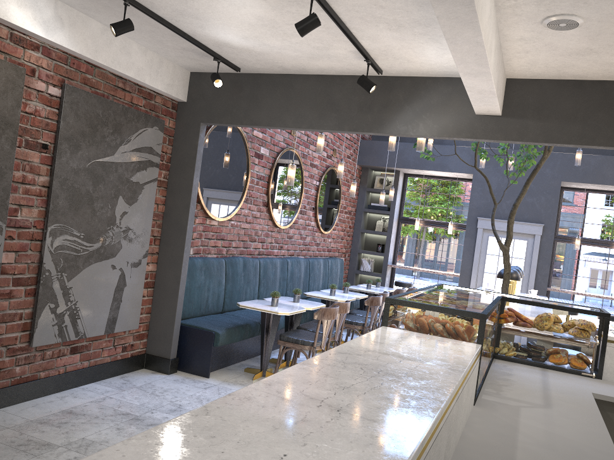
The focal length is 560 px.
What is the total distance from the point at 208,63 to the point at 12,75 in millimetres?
1806

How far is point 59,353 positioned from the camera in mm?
4607

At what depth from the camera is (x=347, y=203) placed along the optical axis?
1089 centimetres

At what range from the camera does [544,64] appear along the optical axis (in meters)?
4.04

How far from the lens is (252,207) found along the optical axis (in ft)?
24.2

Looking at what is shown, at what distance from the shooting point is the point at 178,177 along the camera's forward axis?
18.4 feet

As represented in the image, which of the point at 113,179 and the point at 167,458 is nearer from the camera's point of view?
the point at 167,458

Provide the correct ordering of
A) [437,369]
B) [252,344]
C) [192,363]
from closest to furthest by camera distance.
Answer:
[437,369] < [192,363] < [252,344]

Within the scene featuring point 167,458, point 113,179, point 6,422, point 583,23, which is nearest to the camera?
point 167,458

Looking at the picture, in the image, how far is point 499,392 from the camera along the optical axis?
9.98 ft

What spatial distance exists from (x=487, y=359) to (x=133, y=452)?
2.78 meters

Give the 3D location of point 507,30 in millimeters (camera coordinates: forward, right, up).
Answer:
(3509, 1256, 1253)

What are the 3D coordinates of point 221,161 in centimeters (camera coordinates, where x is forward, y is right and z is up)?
(647, -99, 79)

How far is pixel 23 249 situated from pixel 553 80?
422 cm

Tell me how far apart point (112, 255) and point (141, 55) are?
1.77 meters

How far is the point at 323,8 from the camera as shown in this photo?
3.48m

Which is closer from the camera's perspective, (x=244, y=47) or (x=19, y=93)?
(x=19, y=93)

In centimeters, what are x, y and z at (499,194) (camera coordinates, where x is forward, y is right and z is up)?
(1010, 348, 65)

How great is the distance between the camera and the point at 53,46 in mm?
4200

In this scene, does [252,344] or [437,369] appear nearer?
[437,369]

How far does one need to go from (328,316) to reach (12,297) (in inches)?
110

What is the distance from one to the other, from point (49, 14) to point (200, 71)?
1.70 metres

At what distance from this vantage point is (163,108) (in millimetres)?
5447
